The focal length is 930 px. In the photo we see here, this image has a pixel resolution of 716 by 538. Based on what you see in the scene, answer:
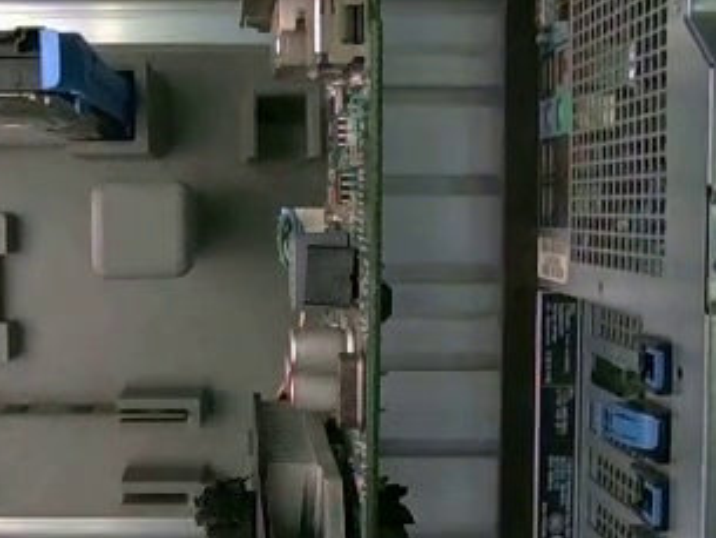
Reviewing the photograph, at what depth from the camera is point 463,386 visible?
1.391ft

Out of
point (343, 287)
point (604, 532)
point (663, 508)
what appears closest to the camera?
point (343, 287)

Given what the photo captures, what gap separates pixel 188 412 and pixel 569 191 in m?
0.177

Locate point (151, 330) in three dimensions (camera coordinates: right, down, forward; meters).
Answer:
(-0.092, 0.027, 0.405)

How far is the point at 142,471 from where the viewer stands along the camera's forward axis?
0.402 m

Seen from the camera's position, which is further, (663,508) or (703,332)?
(663,508)

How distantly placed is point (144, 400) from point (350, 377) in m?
0.261

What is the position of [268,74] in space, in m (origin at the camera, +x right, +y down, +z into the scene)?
(-0.040, -0.086, 0.403)

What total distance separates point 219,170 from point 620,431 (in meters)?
0.200

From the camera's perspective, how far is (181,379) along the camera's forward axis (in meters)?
0.408

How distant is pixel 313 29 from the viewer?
134mm

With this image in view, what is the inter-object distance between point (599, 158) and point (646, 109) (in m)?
0.041

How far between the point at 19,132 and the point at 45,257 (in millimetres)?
64

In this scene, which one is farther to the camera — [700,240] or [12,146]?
[12,146]

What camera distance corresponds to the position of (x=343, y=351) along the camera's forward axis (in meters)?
0.145

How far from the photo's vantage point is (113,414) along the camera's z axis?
15.04 inches

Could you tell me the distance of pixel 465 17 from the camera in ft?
1.353

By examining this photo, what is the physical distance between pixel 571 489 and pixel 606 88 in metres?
0.181

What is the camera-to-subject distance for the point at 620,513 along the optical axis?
370 mm

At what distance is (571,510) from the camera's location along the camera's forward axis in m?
0.416

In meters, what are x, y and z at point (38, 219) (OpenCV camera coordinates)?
(-0.141, -0.022, 0.396)

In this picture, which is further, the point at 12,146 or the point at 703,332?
the point at 12,146

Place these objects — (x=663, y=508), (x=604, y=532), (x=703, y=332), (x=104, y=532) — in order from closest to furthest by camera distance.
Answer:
(x=703, y=332) < (x=663, y=508) < (x=604, y=532) < (x=104, y=532)
